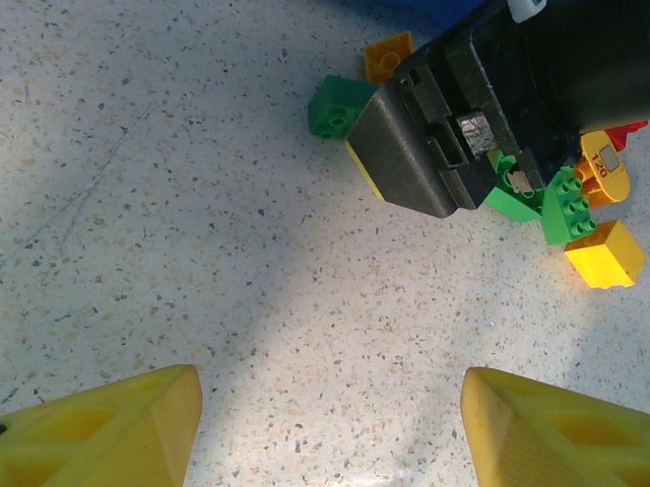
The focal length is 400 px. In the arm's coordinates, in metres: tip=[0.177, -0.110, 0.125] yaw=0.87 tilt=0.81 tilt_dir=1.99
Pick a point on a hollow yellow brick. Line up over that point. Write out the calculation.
Hollow yellow brick: pixel (607, 258)
Going straight down, the gripper lands at: (232, 361)
Error right in the image ≈ 0.261 m
Error up in the image ≈ 0.070 m
Image right, in the arm's axes = (cos(yaw), sin(yaw)) = (cos(0.87), sin(0.87)) = (0.645, 0.764)
Image up, in the arm's axes = (-sin(yaw), cos(yaw)) = (-0.764, 0.645)
Move = error right · image right + error up · image up = 0.261 · (0.645, 0.764) + 0.070 · (-0.764, 0.645) = (0.115, 0.245) m
Target = tip + move = (0.177, -0.110) + (0.115, 0.245) = (0.292, 0.135) m
Length of the move = √(0.115² + 0.245²) = 0.271 m
Lined up before the move (within 0.02 m)? 0.271 ≥ 0.02, so no
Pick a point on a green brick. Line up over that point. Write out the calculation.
Green brick: pixel (341, 98)
Going straight down, the gripper lands at: (232, 361)
Error right in the image ≈ 0.044 m
Error up in the image ≈ 0.140 m
Image right, in the arm's axes = (cos(yaw), sin(yaw)) = (cos(0.87), sin(0.87)) = (0.645, 0.764)
Image up, in the arm's axes = (-sin(yaw), cos(yaw)) = (-0.764, 0.645)
Move = error right · image right + error up · image up = 0.044 · (0.645, 0.764) + 0.140 · (-0.764, 0.645) = (-0.079, 0.124) m
Target = tip + move = (0.177, -0.110) + (-0.079, 0.124) = (0.098, 0.014) m
Length of the move = √((-0.079)² + 0.124²) = 0.147 m
Lined up before the move (within 0.02 m)? 0.147 ≥ 0.02, so no
